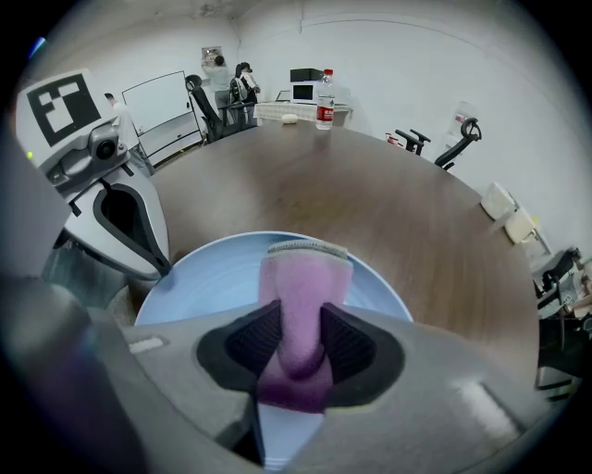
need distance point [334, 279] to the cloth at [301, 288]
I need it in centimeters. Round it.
3 centimeters
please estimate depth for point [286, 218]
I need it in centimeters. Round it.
20 centimeters
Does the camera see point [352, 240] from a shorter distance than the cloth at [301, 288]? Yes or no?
no
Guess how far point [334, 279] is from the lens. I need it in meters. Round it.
0.12 meters
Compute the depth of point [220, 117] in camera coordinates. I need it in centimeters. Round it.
138 centimeters
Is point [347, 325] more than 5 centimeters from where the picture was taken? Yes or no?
yes
